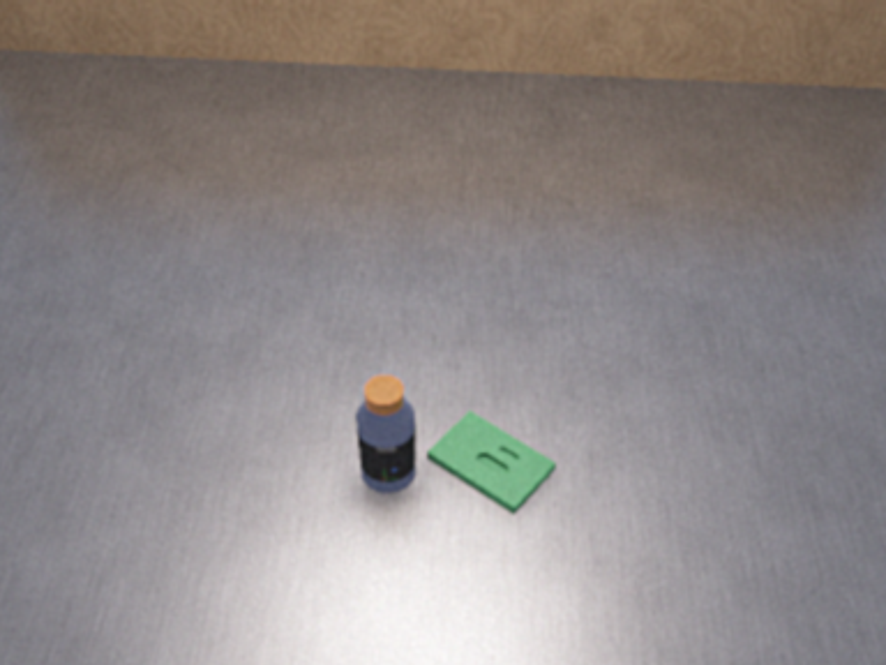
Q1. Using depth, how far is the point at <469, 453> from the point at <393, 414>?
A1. 10.1 centimetres

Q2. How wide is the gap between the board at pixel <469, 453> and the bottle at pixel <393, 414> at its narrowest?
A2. 1.0 centimetres

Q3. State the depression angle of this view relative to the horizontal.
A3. 45 deg

